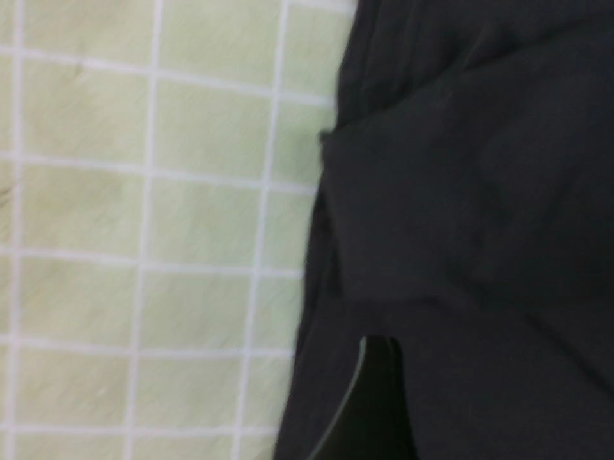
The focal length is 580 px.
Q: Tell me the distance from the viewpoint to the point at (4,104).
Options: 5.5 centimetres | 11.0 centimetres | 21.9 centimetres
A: 21.9 centimetres
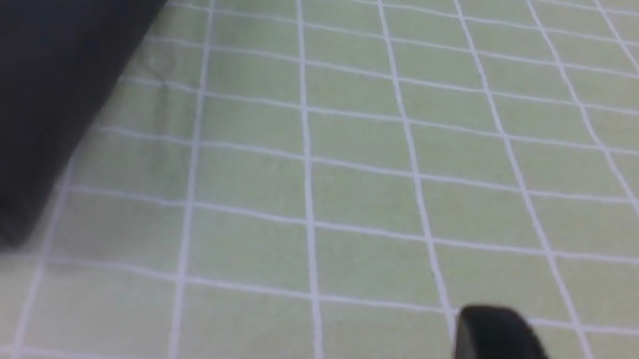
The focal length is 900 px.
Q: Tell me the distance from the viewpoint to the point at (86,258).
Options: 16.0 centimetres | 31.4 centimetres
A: 31.4 centimetres
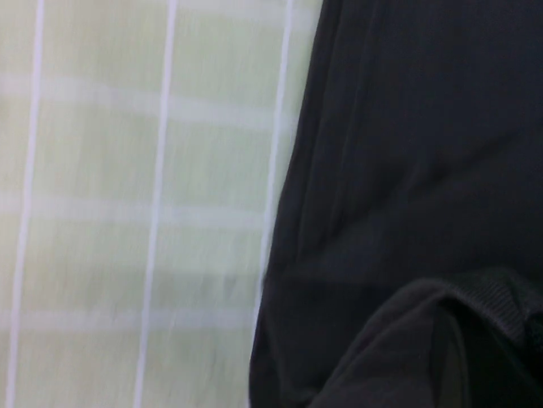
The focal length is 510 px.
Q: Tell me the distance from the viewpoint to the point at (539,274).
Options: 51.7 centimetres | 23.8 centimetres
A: 23.8 centimetres
